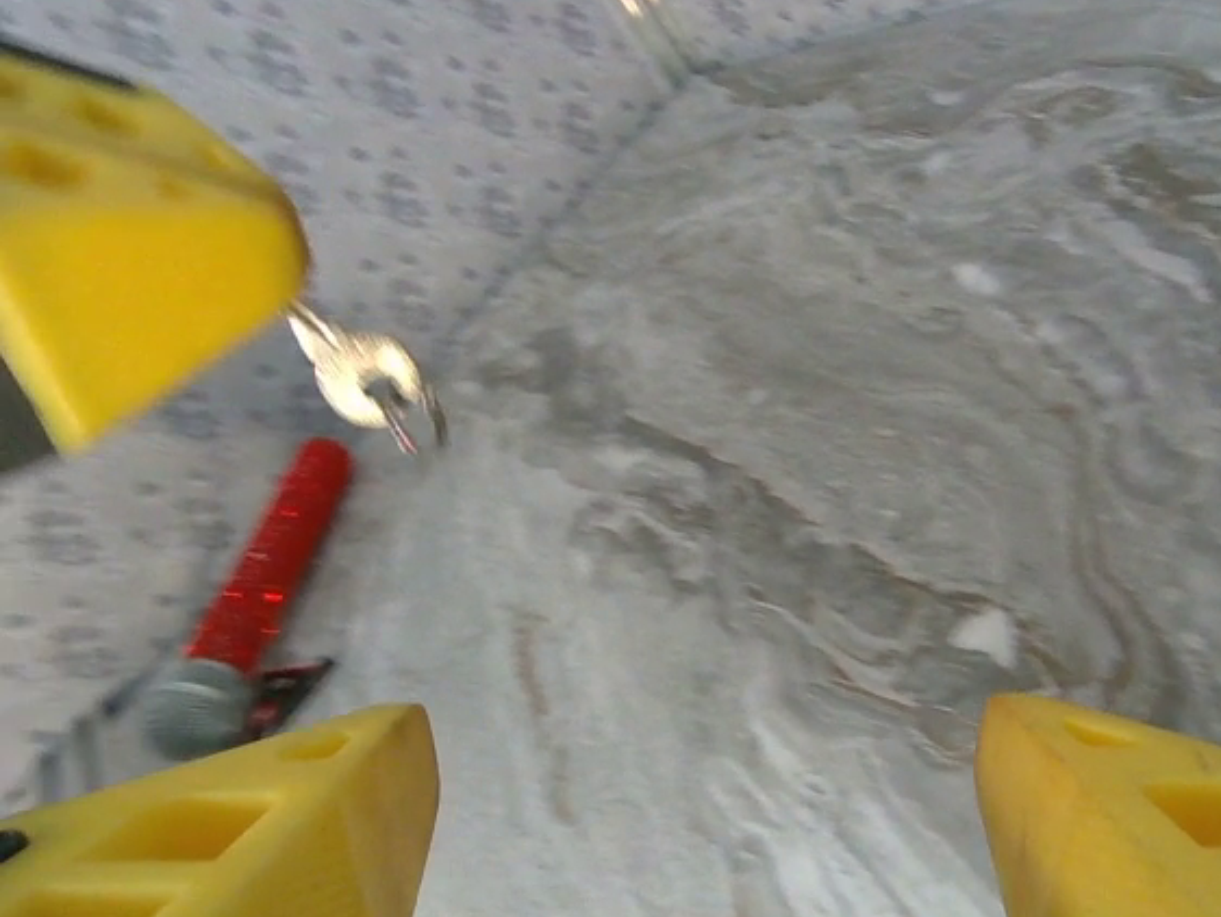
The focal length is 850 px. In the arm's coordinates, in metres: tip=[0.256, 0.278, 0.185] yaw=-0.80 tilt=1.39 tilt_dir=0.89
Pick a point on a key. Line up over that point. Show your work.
Key: at (370, 377)
Where the gripper would land: below the picture
Gap right in the picture ≈ -0.041 m
Gap up in the picture ≈ 0.061 m
Picture right, in the arm's axes = (cos(yaw), sin(yaw)) = (cos(-0.80), sin(-0.80)) = (0.697, -0.717)
Picture up, in the arm's axes = (-sin(yaw), cos(yaw)) = (0.717, 0.697)
Move = gap right × picture right + gap up × picture up = -0.041 × (0.697, -0.717) + 0.061 × (0.717, 0.697) = (0.015, 0.072) m
Goal = tip + move = (0.256, 0.278) + (0.015, 0.072) = (0.271, 0.350) m
Length of the move = √(0.015² + 0.072²) = 0.074 m
Lined up before moving (within 0.02 m)? 0.074 ≥ 0.02, so no
